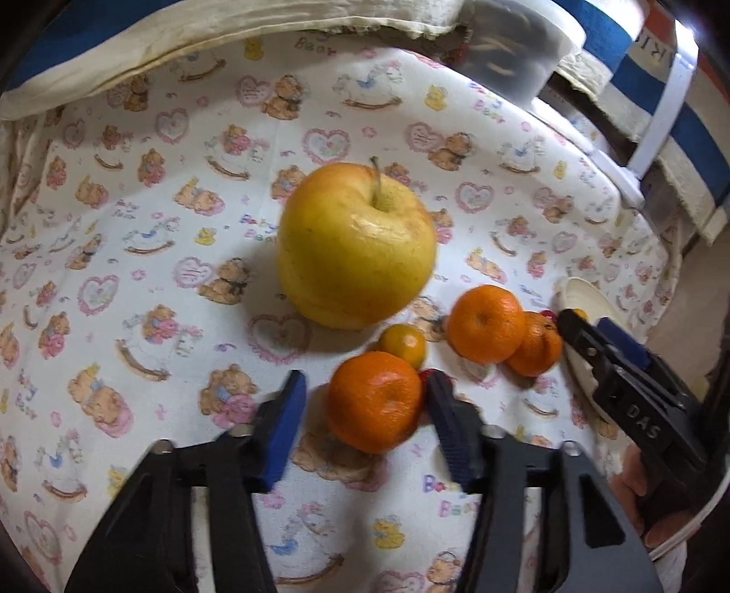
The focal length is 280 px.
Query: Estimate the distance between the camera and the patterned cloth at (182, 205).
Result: About 183 millimeters
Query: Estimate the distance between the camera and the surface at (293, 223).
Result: About 118 millimeters
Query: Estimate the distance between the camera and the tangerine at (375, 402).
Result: About 100 millimeters
